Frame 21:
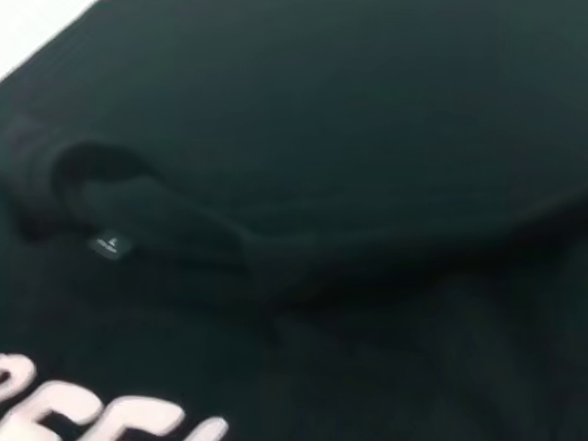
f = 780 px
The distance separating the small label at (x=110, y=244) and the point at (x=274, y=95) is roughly 0.137 meters.
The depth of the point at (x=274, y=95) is 0.471 meters.
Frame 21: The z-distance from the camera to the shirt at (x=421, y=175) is 0.373 meters.
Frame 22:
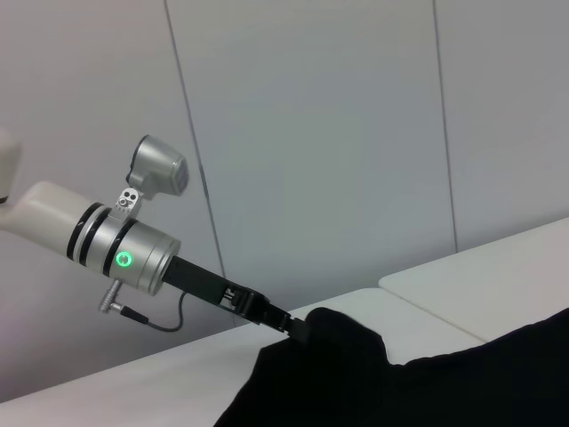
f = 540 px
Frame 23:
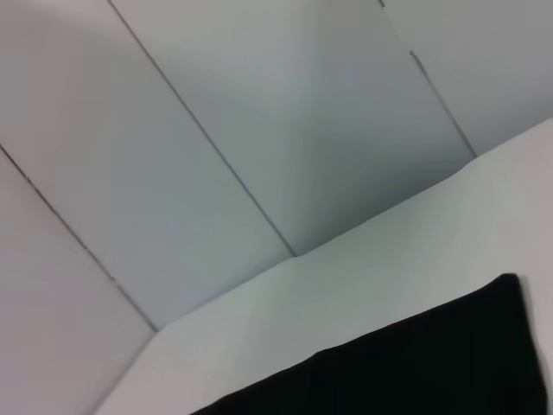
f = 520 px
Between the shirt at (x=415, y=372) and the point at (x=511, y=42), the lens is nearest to the shirt at (x=415, y=372).
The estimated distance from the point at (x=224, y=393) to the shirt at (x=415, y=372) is 0.308 meters.
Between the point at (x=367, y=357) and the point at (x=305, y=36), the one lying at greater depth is the point at (x=305, y=36).
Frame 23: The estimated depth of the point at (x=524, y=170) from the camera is 0.731 meters.
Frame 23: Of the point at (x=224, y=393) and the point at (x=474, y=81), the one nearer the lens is the point at (x=224, y=393).
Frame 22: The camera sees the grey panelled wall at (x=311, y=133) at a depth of 0.789 meters.
